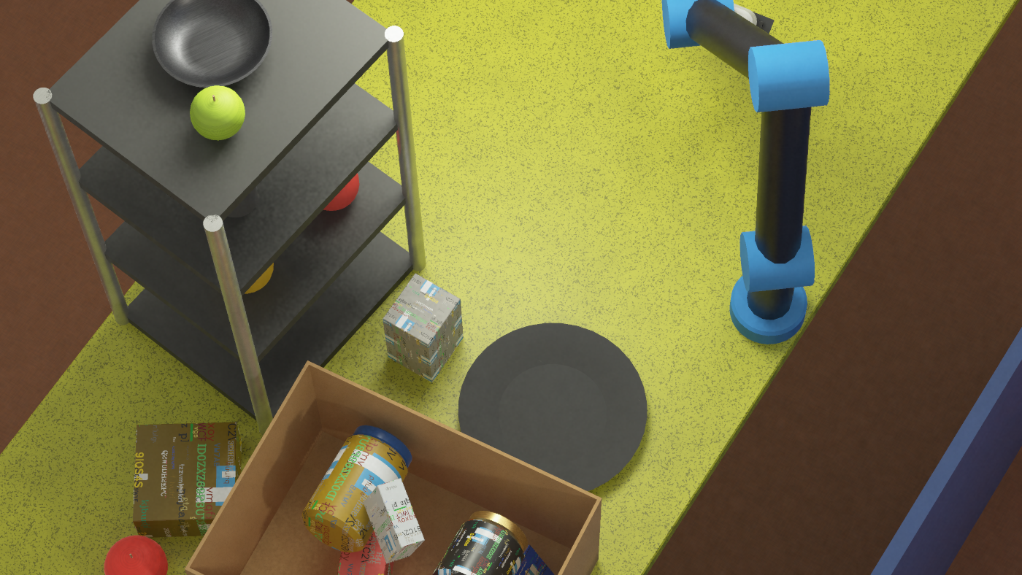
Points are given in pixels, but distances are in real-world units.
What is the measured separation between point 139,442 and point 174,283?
22.0 centimetres

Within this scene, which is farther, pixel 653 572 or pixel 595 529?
pixel 653 572

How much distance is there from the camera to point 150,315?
334.5cm

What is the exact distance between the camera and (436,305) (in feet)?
10.59

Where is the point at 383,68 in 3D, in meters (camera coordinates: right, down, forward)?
(-0.177, -0.304, 3.521)

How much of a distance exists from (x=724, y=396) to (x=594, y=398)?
0.557 ft

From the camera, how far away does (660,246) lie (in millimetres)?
3398

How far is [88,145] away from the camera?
14.894 feet

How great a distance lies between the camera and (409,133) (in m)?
3.05

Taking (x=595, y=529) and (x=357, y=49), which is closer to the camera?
(x=357, y=49)

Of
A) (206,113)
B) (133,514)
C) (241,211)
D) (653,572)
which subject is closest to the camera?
(206,113)

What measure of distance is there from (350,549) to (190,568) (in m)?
0.21

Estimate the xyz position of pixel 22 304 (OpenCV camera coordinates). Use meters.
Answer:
(-0.851, 0.030, 4.406)

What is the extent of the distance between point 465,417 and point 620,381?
0.686 feet

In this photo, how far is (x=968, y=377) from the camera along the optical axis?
432.4 centimetres

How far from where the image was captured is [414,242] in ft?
10.86

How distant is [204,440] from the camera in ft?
10.56
